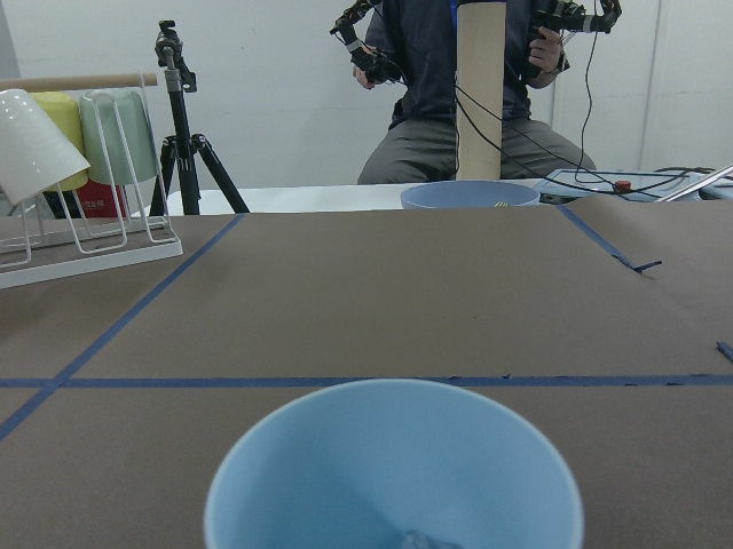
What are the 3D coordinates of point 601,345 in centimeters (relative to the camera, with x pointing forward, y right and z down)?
(33.4, 14.7, 4.3)

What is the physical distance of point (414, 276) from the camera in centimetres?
46.3

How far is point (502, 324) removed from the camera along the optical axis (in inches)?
14.54

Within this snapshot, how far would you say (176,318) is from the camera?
40.2cm

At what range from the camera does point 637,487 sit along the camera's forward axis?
0.733ft

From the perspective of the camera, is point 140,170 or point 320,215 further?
point 320,215

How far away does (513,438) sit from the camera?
13.2cm

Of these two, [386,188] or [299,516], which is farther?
[386,188]

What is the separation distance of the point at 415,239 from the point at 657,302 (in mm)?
241

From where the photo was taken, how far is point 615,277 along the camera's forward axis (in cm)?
43.9

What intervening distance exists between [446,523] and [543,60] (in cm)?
143.2

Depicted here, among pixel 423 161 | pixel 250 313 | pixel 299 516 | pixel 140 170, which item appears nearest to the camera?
pixel 299 516

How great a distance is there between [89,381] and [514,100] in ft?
4.87

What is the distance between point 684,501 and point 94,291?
0.45 m

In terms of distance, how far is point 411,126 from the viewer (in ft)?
5.09

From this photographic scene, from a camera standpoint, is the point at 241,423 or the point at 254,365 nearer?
the point at 241,423

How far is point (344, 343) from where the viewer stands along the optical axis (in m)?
0.35

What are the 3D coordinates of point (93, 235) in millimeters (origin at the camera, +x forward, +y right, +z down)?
(599, -308, -48)

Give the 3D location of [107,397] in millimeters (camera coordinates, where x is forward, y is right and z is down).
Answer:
(307, -150, 69)

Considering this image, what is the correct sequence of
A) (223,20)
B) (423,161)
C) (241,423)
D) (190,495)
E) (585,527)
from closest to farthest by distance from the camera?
1. (585,527)
2. (190,495)
3. (241,423)
4. (423,161)
5. (223,20)

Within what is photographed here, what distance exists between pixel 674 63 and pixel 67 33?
2.68 metres

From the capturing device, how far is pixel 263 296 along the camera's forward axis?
43.5 centimetres

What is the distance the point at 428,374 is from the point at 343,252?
24.0cm
